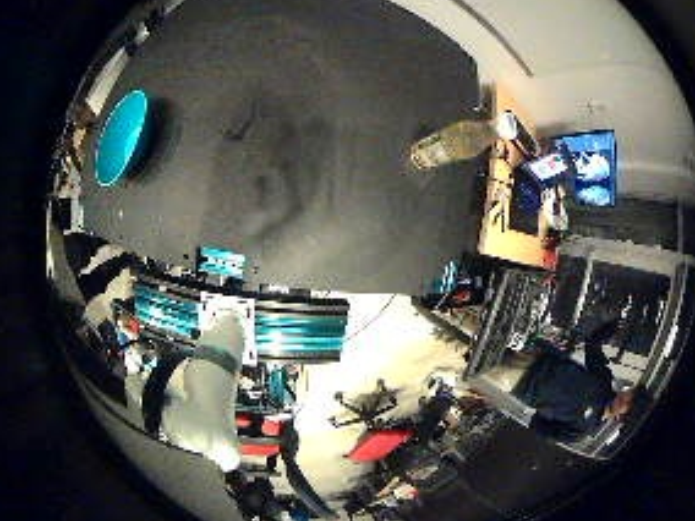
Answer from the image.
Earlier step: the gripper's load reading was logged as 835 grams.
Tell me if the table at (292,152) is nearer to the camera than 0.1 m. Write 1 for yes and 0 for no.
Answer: 0
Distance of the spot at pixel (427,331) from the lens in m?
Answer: 1.560 m
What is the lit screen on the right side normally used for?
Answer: It is normally used for displaying images or information from a computer.
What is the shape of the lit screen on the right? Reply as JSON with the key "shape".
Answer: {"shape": "rectangular"}
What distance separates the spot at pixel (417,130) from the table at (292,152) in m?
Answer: 0.291 m
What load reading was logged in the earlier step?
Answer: 835 grams
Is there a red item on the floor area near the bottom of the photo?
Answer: Yes, there is a red item near the bottom of the photo.
